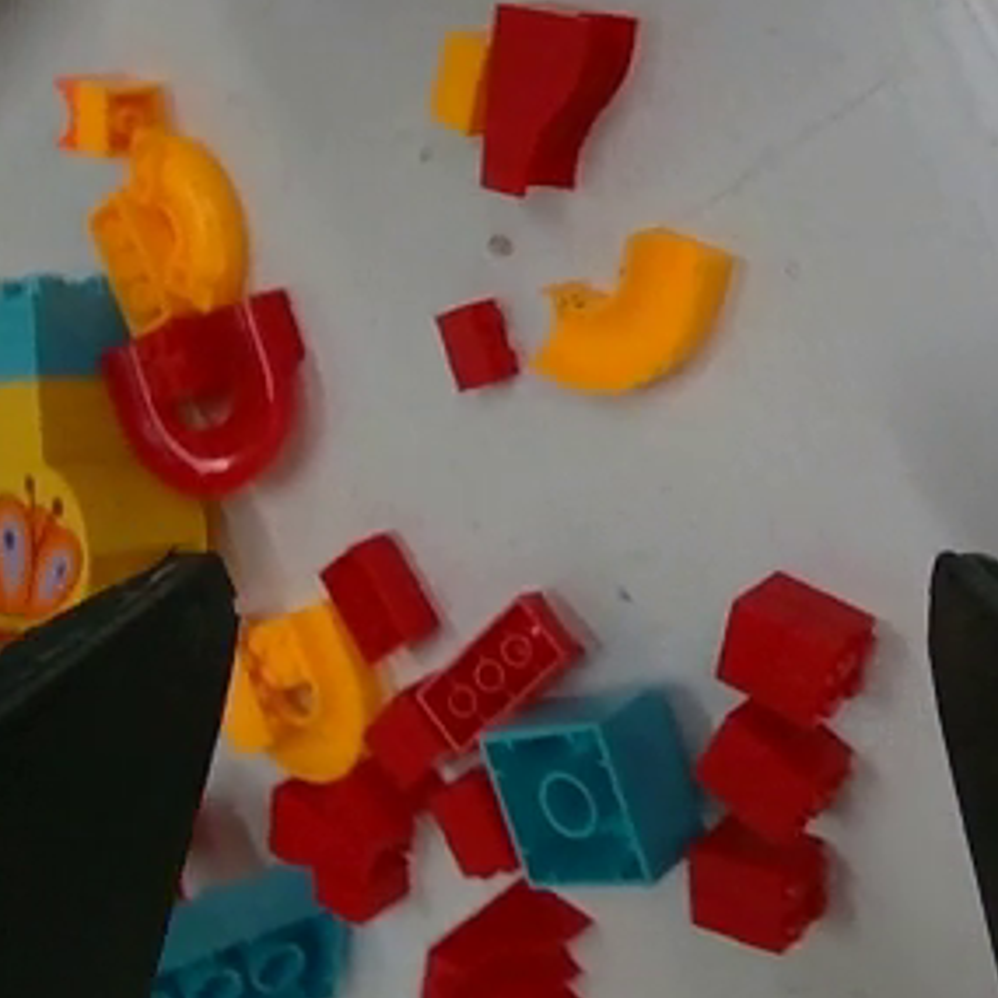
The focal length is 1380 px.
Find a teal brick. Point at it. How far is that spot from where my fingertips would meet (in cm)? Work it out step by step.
Where the fingertips would meet: at (569, 586), depth ≈ 14.9 cm
Teal brick: at (593, 786), depth ≈ 24.9 cm
Ahead = object depth - fingertip depth = 24.9 - 14.9 = 10.0 cm
Right of the fingertips ≈ 0.0 cm
Down from the fingertips ≈ 4.7 cm
Straight-line distance = sqrt(ahead^2 + right^2 + down^2) = sqrt(10.0^2 + 0.0^2 + 4.7^2) = 11.0 cm
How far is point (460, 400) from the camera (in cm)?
27.4
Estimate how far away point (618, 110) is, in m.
0.24
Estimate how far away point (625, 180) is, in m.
0.24
